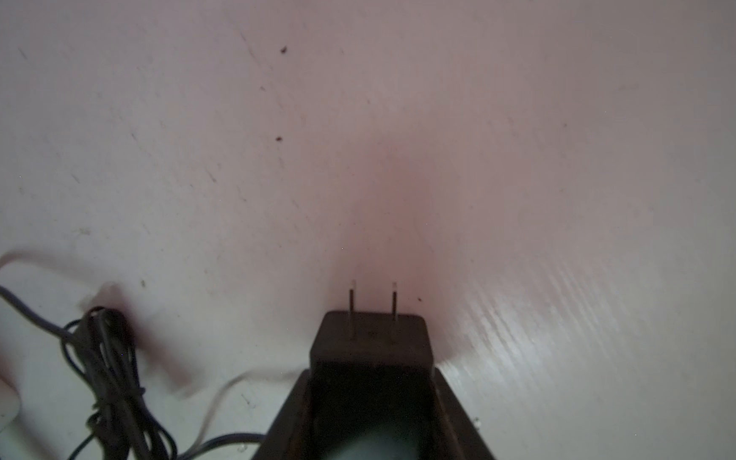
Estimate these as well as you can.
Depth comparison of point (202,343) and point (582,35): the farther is point (202,343).
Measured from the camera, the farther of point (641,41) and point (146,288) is point (146,288).
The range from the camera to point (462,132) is 8.6 cm.
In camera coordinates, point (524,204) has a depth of 8.9 cm.
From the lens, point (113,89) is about 9.5 cm away.
